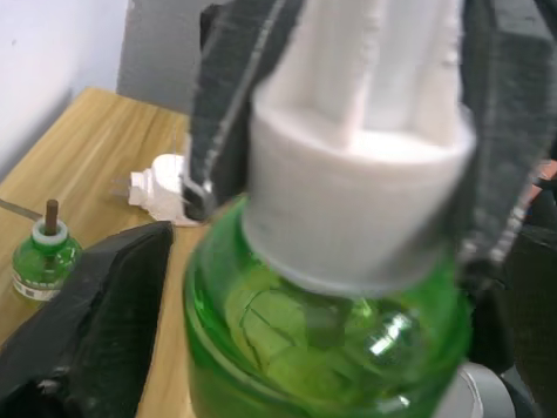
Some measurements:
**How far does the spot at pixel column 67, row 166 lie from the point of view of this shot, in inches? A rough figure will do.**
About 17 inches.

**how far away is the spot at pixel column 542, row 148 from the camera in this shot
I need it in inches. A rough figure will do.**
About 3 inches.

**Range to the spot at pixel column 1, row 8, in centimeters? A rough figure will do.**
About 34 centimeters.

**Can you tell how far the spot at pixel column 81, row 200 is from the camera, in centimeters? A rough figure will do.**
About 41 centimeters.

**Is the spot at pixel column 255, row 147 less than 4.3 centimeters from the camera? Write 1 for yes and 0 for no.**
0

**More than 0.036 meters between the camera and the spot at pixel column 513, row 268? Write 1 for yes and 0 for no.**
1

